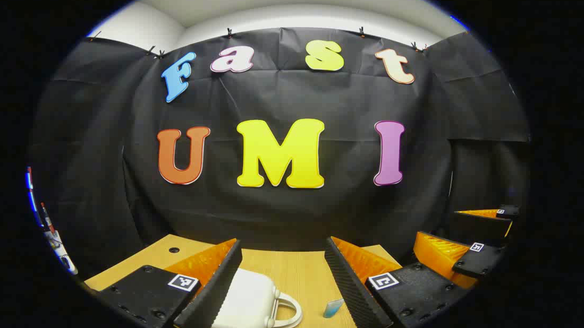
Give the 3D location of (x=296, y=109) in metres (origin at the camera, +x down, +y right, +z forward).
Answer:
(-0.240, 0.017, 0.623)

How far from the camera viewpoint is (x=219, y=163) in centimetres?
63.9

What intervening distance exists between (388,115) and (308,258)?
0.756 m

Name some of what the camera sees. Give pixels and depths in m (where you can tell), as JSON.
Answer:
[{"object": "pale blue tube", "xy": [333, 308]}, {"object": "small white suitcase", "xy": [248, 304]}, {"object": "wooden table", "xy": [298, 273], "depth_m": 0.493}]

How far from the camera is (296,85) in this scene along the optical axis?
2.057 ft

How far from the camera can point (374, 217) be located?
63.8 centimetres

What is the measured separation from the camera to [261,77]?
63.1cm

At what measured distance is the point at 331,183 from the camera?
625mm

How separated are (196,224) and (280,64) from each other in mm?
897

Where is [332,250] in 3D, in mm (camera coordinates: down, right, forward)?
(80, 34, 118)

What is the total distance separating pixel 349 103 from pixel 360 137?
0.540 ft

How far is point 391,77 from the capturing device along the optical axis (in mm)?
587

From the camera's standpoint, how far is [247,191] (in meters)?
0.631

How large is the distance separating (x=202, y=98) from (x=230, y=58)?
272 millimetres

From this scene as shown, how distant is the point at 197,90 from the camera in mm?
645
